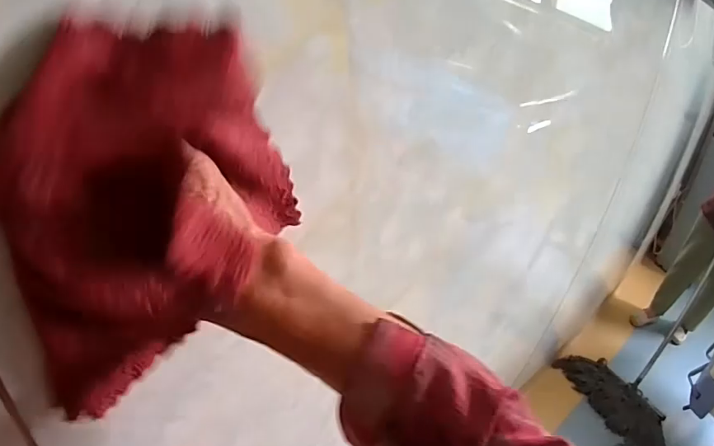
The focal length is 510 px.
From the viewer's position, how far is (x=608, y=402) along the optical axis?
1.637 m

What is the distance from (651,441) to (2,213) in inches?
78.92

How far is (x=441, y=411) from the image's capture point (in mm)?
267

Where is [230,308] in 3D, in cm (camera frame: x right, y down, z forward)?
(-6.6, 4.5, 25.7)

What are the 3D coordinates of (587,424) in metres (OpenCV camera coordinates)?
(0.851, 0.658, 1.564)

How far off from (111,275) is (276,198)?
0.416 ft

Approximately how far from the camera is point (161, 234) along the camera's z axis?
216 mm

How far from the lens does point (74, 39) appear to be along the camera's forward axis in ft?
0.573

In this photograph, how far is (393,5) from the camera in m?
0.312

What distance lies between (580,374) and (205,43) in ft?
6.155

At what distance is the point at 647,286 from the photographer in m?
2.430

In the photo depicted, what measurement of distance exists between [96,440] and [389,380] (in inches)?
8.92

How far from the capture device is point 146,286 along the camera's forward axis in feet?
0.756

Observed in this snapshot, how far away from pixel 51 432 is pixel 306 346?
0.194 metres

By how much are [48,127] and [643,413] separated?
2012 mm

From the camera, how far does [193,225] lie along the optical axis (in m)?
0.231

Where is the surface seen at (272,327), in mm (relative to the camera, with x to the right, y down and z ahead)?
(-45, 56, 267)

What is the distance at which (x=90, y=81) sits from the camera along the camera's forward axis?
0.581 feet
